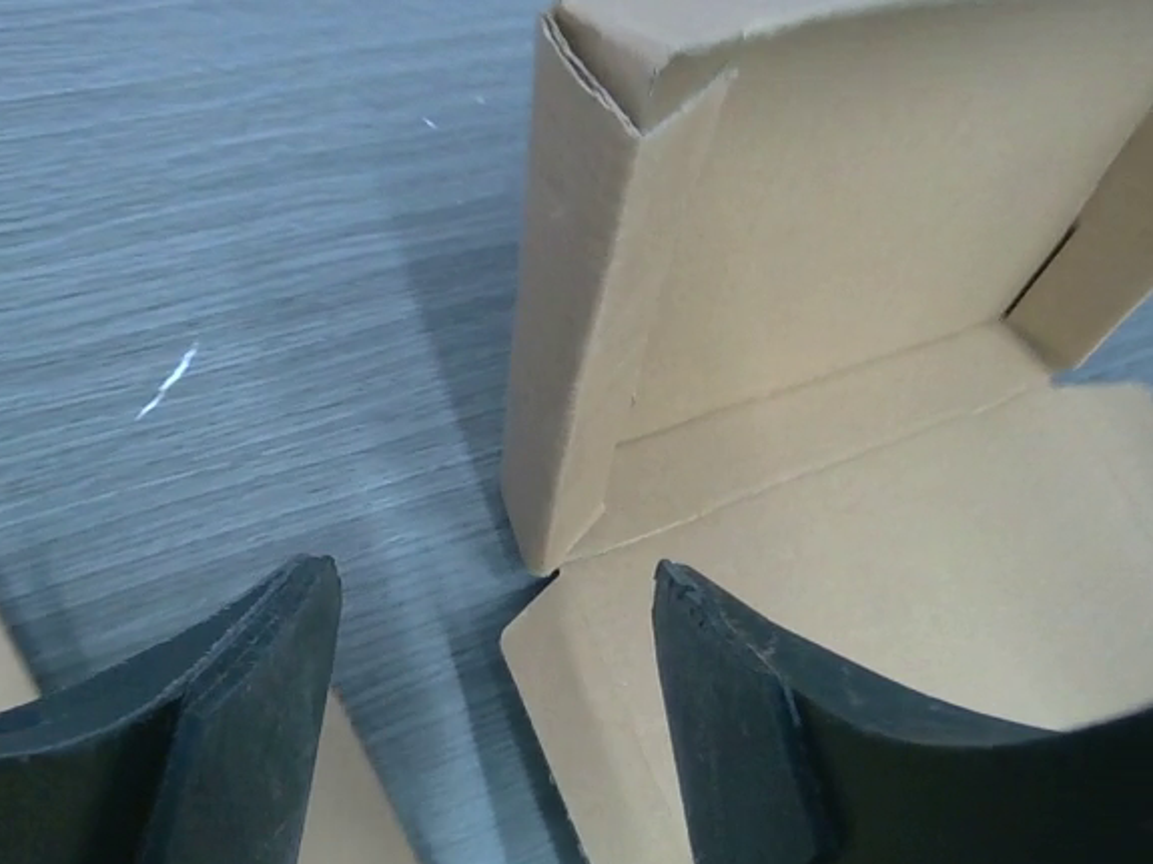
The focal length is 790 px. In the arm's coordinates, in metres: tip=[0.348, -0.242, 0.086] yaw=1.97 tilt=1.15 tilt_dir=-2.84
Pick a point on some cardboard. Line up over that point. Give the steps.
Cardboard: at (829, 229)
Where the gripper would land: (444, 616)
Gap right in the image: about 0.081 m
Gap up in the image: about 0.087 m
Image right, in the arm's axes = (cos(yaw), sin(yaw)) = (cos(1.97), sin(1.97)) = (-0.389, 0.921)
Image up, in the arm's axes = (-sin(yaw), cos(yaw)) = (-0.921, -0.389)
Move = gap right * image right + gap up * image up = 0.081 * (-0.389, 0.921) + 0.087 * (-0.921, -0.389) = (-0.112, 0.041) m
New position = tip + move = (0.348, -0.242) + (-0.112, 0.041) = (0.236, -0.201) m
Length of the move = sqrt((-0.112)^2 + 0.041^2) = 0.119 m
Lined up already (within 0.02 m)? 0.119 >= 0.02, so no
